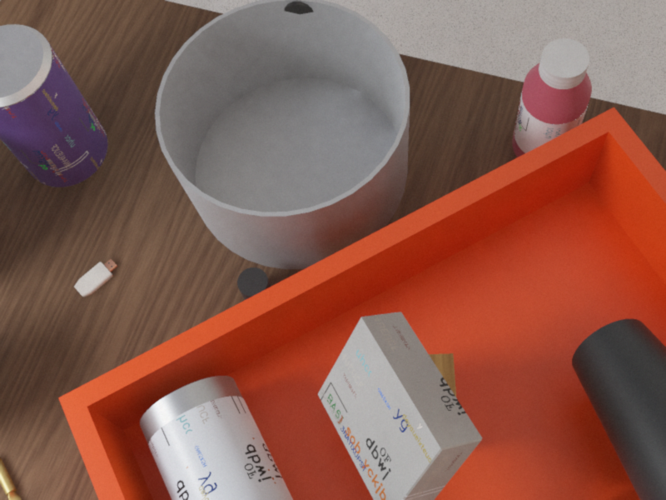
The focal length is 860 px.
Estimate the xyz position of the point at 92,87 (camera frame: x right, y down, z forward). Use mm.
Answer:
(-196, -133, 704)

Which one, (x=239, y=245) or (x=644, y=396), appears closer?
(x=644, y=396)

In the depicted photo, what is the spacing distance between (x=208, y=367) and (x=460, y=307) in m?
0.178

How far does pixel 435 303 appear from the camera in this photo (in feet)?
1.975

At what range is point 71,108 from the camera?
0.606 meters

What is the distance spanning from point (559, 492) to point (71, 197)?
1.360 feet

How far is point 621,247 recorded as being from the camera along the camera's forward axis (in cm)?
60.6

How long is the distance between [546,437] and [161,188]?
335 mm

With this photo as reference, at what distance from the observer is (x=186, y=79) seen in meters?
0.613

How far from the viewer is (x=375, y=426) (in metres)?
0.480

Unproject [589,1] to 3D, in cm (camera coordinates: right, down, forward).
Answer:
(54.0, -52.3, 181.4)

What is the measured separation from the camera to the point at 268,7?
0.608 meters

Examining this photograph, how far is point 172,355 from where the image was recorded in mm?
528

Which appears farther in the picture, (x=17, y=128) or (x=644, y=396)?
(x=17, y=128)

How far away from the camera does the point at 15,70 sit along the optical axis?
1.856 feet

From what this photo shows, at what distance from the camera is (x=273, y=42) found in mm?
643

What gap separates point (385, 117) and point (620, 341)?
25.8 centimetres

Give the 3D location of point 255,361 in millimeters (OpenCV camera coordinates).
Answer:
(-53, 77, 597)

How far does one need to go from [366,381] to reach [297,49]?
0.932ft

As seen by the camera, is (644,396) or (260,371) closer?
(644,396)

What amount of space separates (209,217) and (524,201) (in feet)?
0.713
